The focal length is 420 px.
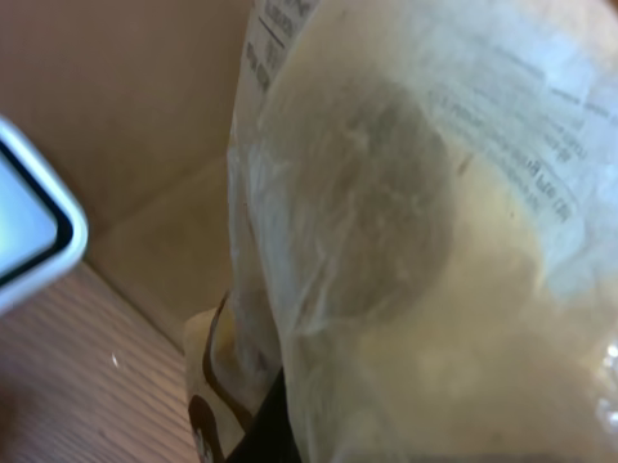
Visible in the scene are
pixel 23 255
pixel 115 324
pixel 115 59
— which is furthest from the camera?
pixel 115 324

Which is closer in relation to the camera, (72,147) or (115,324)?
(72,147)

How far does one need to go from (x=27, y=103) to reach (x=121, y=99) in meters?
0.066

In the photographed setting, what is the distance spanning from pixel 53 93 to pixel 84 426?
0.650 ft

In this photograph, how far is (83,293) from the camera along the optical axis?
292 mm

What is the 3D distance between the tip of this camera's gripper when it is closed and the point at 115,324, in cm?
25.1

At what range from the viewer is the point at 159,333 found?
0.323 metres

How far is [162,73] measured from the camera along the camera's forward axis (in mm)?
220

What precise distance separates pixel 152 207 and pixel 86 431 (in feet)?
0.465

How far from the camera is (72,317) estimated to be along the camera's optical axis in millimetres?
281

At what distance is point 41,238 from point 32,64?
4.26 inches

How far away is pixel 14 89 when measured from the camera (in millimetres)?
254

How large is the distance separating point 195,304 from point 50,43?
7.12 inches

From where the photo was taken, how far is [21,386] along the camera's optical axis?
9.70 inches

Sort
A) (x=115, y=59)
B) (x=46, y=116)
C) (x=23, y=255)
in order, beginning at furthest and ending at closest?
1. (x=46, y=116)
2. (x=115, y=59)
3. (x=23, y=255)

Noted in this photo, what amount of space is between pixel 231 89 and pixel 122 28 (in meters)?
0.062

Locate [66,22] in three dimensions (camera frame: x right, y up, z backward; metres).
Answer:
(-0.124, 0.108, -0.222)

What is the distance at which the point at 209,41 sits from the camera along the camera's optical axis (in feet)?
0.666

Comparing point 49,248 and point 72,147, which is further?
point 72,147

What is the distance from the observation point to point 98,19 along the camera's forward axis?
0.707ft

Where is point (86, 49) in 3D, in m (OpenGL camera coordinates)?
(-0.116, 0.096, -0.227)

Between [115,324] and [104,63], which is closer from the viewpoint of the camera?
[104,63]

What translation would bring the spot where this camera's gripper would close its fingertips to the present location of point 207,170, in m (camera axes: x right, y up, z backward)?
(-0.064, 0.069, -0.148)

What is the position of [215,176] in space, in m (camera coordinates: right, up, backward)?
(-0.053, 0.031, -0.243)

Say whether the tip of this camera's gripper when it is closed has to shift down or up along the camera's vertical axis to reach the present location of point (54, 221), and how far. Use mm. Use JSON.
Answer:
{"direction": "up", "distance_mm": 39}

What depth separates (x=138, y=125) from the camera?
0.793 feet
